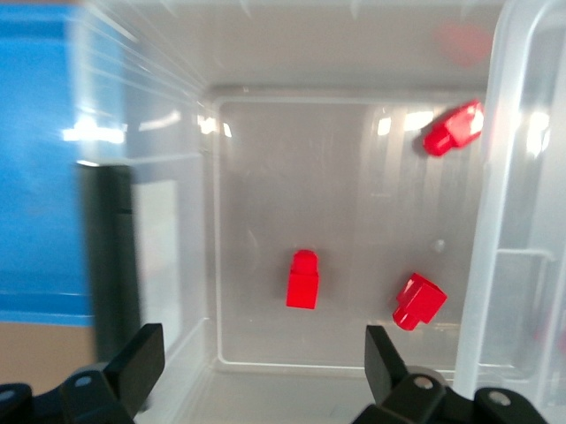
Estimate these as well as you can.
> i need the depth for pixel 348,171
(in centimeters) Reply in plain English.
Approximately 36.3cm.
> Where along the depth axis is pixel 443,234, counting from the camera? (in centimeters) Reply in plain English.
I'd estimate 37.1cm.
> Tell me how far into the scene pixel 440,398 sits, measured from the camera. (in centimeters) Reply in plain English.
Somewhere near 9.7cm.
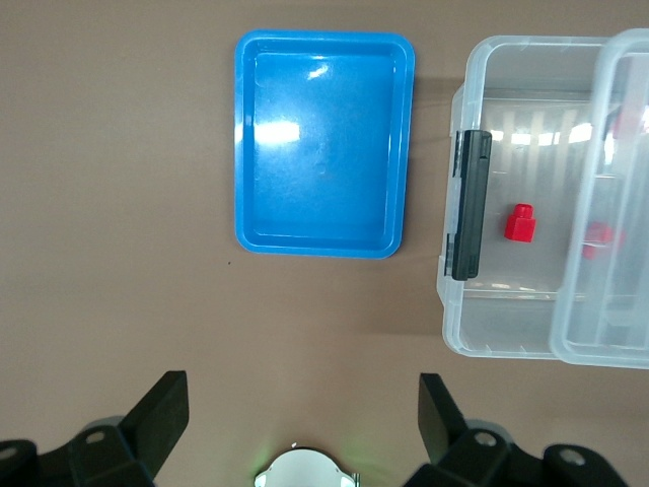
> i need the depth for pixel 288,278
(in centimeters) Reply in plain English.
Approximately 66.6cm.
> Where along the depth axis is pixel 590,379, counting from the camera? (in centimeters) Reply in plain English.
I'd estimate 68.6cm.
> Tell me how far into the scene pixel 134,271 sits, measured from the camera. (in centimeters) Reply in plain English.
Somewhere near 67.2cm.
